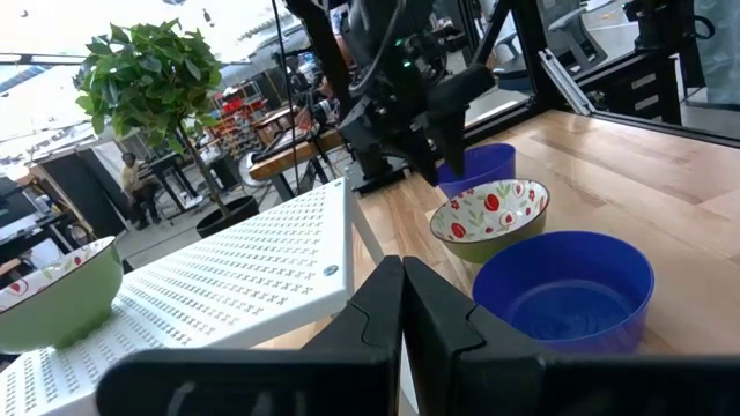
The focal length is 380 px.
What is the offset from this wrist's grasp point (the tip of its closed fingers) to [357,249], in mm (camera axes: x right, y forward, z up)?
(-32, 434, -34)

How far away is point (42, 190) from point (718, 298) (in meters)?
4.576

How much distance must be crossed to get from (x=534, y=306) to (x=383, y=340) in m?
0.290

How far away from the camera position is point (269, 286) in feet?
0.786

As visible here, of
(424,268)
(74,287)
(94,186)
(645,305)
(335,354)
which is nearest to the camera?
(335,354)

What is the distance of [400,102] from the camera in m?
0.370

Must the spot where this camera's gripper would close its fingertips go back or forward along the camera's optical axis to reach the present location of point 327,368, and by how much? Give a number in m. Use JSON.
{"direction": "back", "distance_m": 0.075}

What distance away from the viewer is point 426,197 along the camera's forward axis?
0.616 m

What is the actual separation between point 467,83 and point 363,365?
0.336 metres

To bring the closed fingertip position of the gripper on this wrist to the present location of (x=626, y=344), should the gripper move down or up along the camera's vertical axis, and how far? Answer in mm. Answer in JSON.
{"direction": "down", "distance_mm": 60}

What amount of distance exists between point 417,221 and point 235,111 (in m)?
3.700

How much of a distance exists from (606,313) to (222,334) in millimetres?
267

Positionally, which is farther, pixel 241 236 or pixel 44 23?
pixel 44 23

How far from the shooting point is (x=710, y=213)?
327mm

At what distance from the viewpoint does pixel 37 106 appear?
3621 millimetres

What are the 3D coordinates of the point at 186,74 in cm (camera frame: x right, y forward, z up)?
(-31.2, 62.3, 23.1)

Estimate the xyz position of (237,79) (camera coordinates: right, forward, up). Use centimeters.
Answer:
(-138.7, 382.3, 136.4)

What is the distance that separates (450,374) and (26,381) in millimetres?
353

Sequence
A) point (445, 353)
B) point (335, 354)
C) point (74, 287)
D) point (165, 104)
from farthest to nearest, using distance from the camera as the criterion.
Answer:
point (165, 104) > point (74, 287) > point (445, 353) > point (335, 354)

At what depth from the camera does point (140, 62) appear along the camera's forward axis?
0.570m

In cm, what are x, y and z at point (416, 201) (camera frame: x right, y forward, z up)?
(7.2, 61.3, 1.7)

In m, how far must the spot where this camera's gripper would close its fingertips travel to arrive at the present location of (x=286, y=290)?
0.134

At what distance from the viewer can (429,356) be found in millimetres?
76

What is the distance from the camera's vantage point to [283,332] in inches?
8.11

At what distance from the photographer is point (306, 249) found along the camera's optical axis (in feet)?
0.876

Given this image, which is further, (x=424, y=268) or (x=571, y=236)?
(x=571, y=236)

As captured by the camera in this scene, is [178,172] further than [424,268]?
Yes
